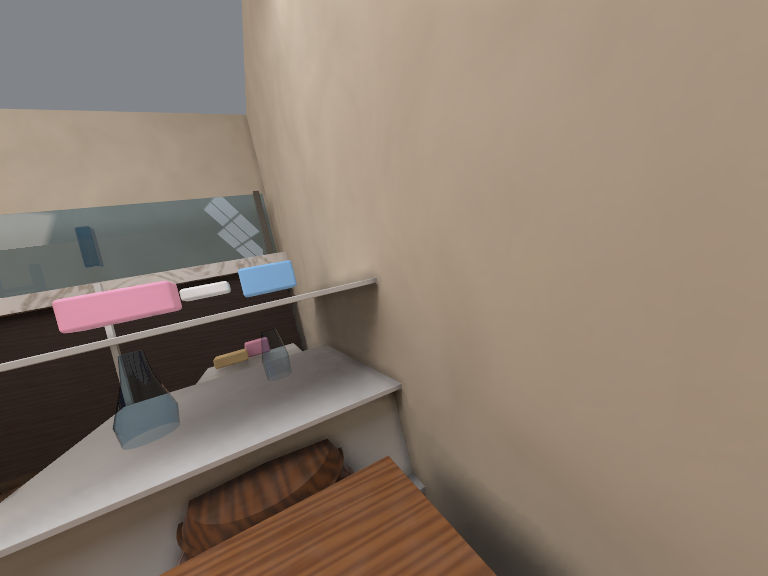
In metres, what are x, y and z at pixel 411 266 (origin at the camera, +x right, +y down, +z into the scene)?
(0.062, -0.048, 0.649)

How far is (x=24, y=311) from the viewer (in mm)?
1756

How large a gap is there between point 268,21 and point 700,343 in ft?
5.802

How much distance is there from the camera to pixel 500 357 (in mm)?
465

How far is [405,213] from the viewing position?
2.042 feet

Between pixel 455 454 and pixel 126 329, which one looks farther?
pixel 126 329

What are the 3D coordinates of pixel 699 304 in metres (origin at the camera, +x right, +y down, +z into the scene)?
(0.266, 0.014, 0.244)

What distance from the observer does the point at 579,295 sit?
33.1 centimetres

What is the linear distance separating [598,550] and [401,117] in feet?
2.440

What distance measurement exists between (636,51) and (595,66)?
32 mm

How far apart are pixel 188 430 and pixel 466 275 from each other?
0.934 meters

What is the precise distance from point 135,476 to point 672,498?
3.158 feet

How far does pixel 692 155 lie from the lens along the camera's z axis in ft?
0.749

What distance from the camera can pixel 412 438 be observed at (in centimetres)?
86.7

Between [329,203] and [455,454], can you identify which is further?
[329,203]

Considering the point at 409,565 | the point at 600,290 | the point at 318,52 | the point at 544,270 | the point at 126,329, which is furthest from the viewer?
the point at 126,329

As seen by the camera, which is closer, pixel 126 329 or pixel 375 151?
pixel 375 151

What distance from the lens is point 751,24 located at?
0.191 m

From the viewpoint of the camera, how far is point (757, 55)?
0.192 metres

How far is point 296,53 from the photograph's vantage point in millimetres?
1028

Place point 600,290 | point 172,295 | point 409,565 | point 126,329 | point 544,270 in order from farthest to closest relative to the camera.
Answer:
point 126,329 → point 172,295 → point 409,565 → point 544,270 → point 600,290

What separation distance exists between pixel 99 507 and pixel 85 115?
9.776 ft

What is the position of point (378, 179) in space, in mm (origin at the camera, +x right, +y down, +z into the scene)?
(-13, -261, 696)
